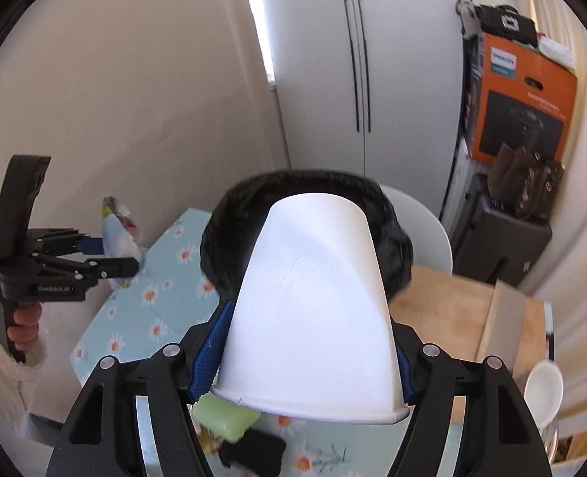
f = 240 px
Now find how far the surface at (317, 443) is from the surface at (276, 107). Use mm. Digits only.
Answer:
1453
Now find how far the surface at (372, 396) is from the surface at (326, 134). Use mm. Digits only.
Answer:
1379
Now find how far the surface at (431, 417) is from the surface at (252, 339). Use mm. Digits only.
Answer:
66
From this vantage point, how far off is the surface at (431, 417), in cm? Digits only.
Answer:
4.1
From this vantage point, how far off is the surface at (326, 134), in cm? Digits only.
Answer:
126.9
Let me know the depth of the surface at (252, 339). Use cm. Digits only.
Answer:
8.1
